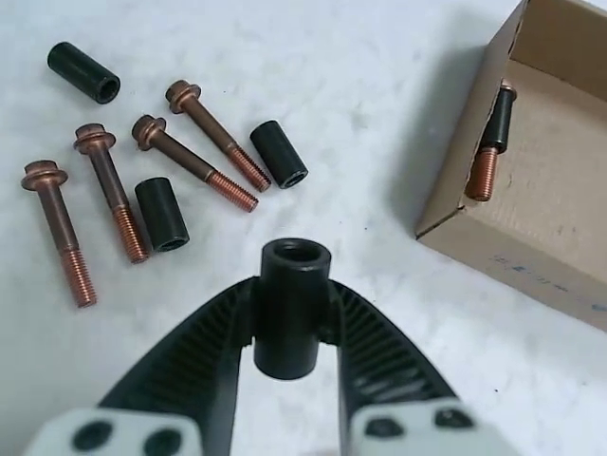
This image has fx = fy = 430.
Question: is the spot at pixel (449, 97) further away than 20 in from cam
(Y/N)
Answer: N

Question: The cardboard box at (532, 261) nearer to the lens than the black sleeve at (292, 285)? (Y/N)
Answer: N

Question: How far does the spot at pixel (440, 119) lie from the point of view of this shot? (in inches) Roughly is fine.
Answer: 9 in

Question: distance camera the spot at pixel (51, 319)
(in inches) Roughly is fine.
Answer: 8 in

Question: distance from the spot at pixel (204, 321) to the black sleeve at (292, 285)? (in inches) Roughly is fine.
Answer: 1 in

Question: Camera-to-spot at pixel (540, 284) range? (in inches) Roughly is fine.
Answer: 7 in

